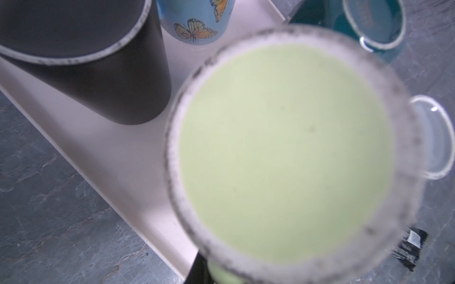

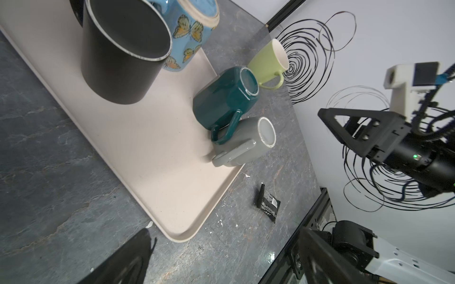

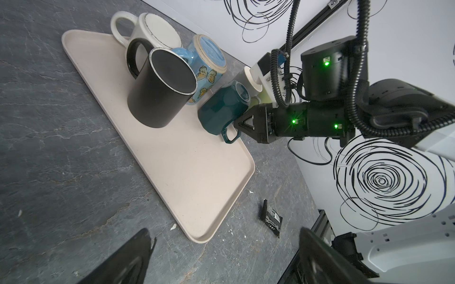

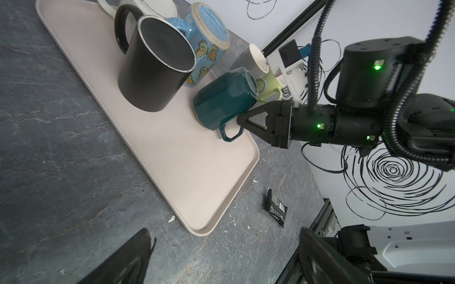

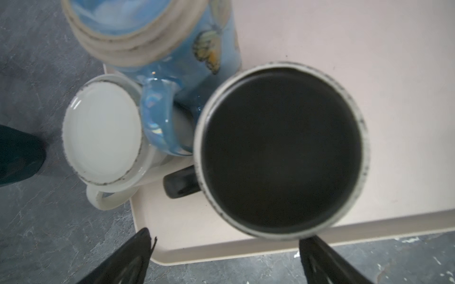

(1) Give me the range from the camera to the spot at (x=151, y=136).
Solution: 9.3 cm
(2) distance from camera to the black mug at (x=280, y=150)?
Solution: 7.6 cm
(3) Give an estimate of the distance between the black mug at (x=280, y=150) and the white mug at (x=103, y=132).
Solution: 12.0 cm
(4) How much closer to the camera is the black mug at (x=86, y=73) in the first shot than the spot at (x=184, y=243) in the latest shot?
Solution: 11.4 cm
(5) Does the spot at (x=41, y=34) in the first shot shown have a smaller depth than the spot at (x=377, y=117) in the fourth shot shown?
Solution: yes
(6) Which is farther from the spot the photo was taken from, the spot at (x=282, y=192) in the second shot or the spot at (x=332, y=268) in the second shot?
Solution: the spot at (x=282, y=192) in the second shot
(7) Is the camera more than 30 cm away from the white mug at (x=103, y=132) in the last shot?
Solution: no
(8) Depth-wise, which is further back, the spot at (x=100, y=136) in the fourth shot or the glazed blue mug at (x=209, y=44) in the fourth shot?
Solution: the glazed blue mug at (x=209, y=44) in the fourth shot
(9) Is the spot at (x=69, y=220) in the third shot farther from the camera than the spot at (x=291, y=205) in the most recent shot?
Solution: yes
